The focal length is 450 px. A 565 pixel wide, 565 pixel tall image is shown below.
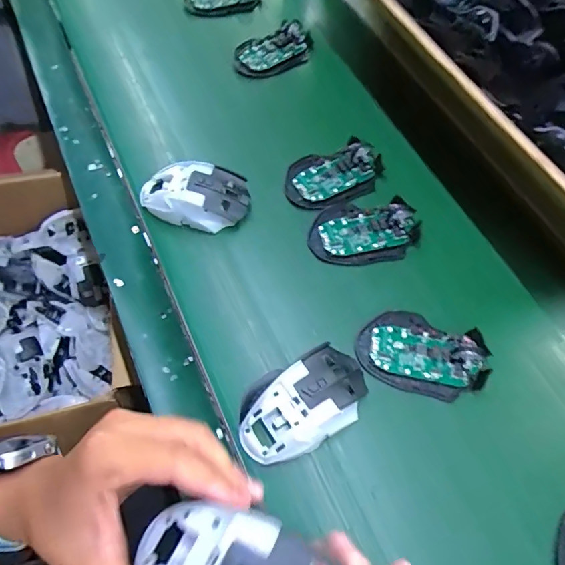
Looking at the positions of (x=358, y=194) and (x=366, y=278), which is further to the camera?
(x=358, y=194)

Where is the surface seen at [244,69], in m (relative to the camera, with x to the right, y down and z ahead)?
(-0.049, -0.274, 0.583)

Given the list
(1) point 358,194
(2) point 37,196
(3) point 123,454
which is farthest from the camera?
(2) point 37,196

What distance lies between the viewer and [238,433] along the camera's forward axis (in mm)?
379

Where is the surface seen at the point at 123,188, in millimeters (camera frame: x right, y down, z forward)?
(-170, -100, 486)

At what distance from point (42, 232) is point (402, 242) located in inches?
22.15

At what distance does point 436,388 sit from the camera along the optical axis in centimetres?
40.0

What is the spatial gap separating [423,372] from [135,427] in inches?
9.99

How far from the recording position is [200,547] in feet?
0.745

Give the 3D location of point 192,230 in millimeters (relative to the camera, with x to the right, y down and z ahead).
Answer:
(-94, -55, 473)

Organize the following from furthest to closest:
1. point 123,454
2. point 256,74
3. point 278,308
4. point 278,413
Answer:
1. point 256,74
2. point 278,308
3. point 278,413
4. point 123,454

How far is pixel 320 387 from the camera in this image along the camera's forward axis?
365 millimetres

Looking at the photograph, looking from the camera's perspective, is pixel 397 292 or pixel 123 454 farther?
pixel 397 292

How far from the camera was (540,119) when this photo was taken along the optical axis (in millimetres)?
476

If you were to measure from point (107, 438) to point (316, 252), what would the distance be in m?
0.276

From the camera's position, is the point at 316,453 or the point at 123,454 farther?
the point at 316,453

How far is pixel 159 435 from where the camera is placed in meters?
0.258

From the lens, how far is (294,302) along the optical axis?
1.448 ft

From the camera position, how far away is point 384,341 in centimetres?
41.4

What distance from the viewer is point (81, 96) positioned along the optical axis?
556 millimetres

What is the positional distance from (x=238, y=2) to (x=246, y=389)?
0.557 meters

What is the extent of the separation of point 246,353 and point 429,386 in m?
0.166

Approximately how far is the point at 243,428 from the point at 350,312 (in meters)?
0.145
